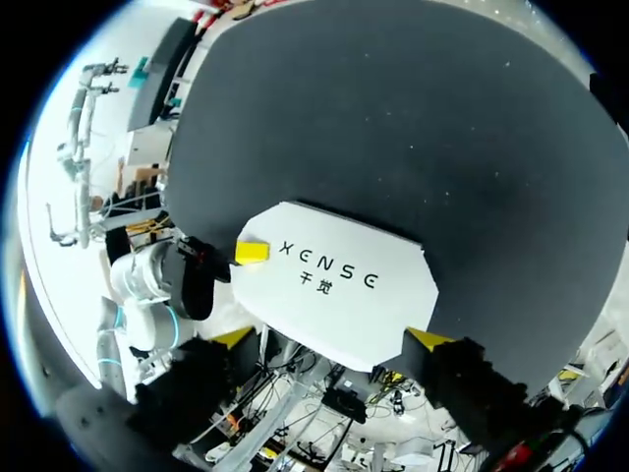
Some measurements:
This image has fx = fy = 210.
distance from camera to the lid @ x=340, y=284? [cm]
22.6 centimetres

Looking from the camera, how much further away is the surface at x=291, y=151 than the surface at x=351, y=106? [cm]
5.8 centimetres

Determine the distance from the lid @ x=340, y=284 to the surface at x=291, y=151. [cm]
22.3 centimetres

